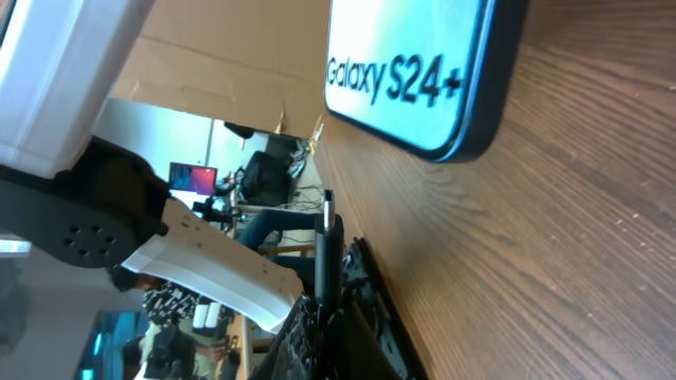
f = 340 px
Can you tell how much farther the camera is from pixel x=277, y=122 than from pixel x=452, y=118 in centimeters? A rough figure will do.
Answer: 79
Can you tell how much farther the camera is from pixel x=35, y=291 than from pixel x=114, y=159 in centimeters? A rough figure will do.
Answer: 305
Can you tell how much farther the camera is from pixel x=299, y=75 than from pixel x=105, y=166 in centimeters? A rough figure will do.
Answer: 54
